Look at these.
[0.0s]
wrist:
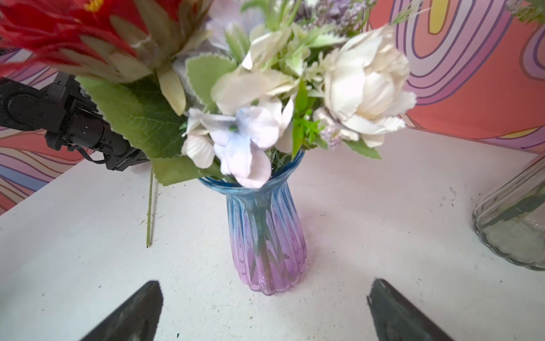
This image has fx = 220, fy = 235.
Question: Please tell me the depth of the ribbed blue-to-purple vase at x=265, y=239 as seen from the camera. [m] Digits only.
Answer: 0.231

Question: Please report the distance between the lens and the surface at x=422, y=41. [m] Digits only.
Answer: 0.445

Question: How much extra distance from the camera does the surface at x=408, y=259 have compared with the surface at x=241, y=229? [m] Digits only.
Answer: 0.091

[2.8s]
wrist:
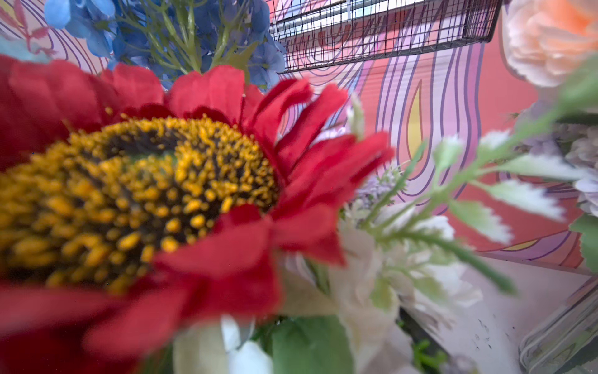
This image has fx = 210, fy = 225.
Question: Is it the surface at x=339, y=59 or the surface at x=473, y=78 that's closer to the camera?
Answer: surface at x=473, y=78

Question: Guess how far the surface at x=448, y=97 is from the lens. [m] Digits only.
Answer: 0.390

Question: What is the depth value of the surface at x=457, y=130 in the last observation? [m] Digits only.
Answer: 0.402

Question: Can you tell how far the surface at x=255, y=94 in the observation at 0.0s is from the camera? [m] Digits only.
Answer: 0.090

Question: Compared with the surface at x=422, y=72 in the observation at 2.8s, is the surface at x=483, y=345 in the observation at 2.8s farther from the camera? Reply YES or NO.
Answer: NO

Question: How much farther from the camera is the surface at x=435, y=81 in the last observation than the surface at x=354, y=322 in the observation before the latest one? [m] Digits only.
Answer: 0.113

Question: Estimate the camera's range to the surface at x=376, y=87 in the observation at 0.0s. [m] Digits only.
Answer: 0.092

